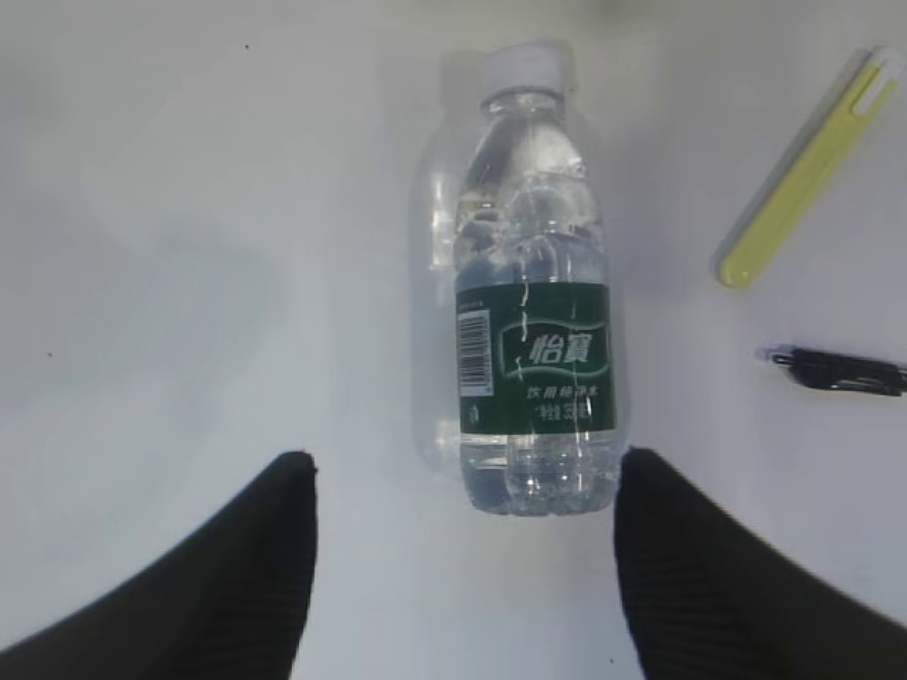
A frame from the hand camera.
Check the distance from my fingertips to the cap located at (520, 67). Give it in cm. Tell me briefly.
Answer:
The separation between the fingertips and the cap located at (520, 67) measures 19.9 cm.
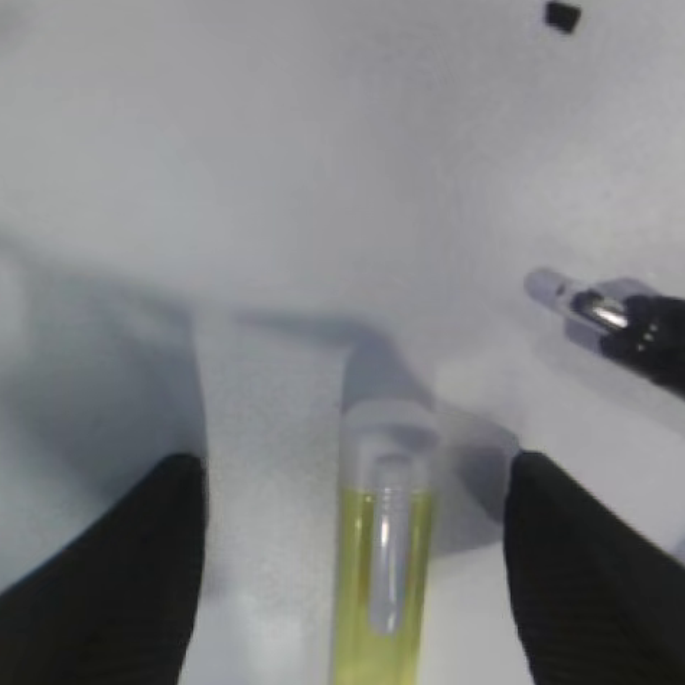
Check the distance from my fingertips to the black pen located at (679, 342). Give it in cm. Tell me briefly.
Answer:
The separation between the fingertips and the black pen located at (679, 342) measures 5.8 cm.
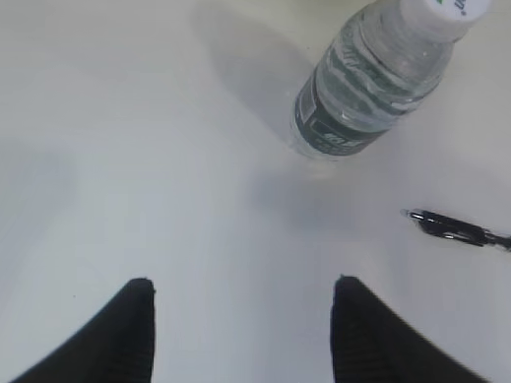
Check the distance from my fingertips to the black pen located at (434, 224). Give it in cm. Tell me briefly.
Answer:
The separation between the fingertips and the black pen located at (434, 224) measures 26.7 cm.
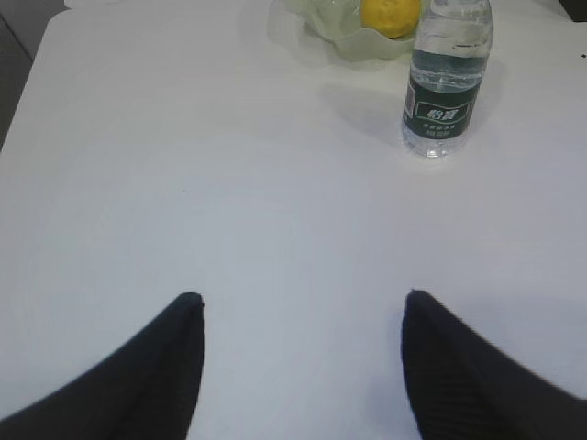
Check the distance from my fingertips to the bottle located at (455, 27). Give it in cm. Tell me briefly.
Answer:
The separation between the fingertips and the bottle located at (455, 27) measures 27.9 cm.
